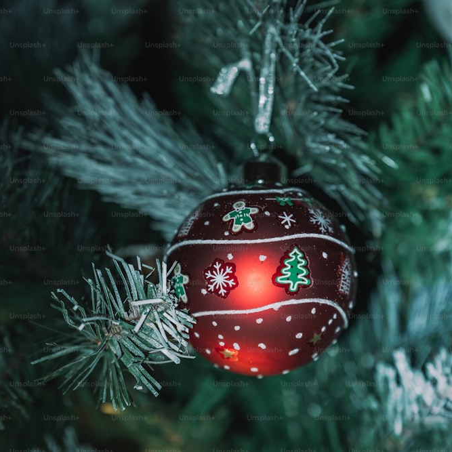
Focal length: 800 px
The white snowflake decal at (221, 278) has a width of 16 millimeters.
Side to side, the width of the red christmas ornament at (263, 278) is about 78 millimeters.
The object referred to as the ornament cap at (265, 172) is roughly 20 millimeters long.
